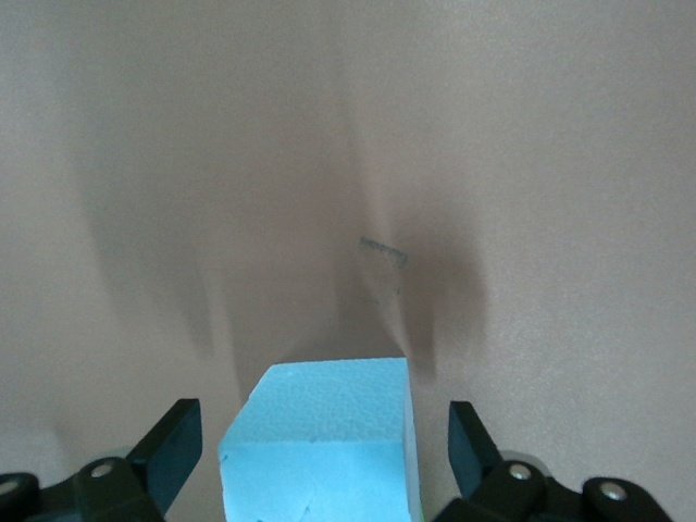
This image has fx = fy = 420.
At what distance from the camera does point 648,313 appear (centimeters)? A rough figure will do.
16 cm

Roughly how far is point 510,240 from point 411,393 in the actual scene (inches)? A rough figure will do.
3 in

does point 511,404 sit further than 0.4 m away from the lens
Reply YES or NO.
NO

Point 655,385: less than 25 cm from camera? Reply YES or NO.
YES

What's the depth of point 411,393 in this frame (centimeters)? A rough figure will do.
18 cm

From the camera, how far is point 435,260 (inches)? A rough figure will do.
7 in

